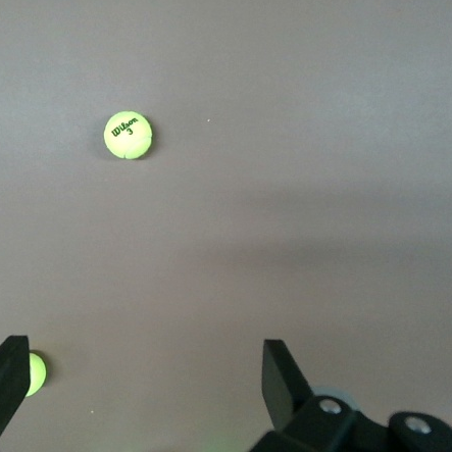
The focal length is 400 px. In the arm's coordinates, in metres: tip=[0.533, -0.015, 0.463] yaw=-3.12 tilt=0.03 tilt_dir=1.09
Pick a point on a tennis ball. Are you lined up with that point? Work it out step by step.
Tennis ball: at (129, 133)
Spot straight below the gripper: (169, 217)
Offset right in the image ≈ -0.051 m
Offset up in the image ≈ 0.127 m
Image right, in the arm's axes = (cos(yaw), sin(yaw)) = (cos(-3.12), sin(-3.12)) = (-1.000, -0.022)
Image up, in the arm's axes = (-sin(yaw), cos(yaw)) = (0.022, -1.000)
Move = offset right · image right + offset up · image up = -0.051 · (-1.000, -0.022) + 0.127 · (0.022, -1.000) = (0.054, -0.126) m
Goal = tip + move = (0.533, -0.015) + (0.054, -0.126) = (0.587, -0.141) m
Length of the move = √(0.054² + (-0.126)²) = 0.137 m
Lined up (within 0.02 m)? 0.137 ≥ 0.02, so no
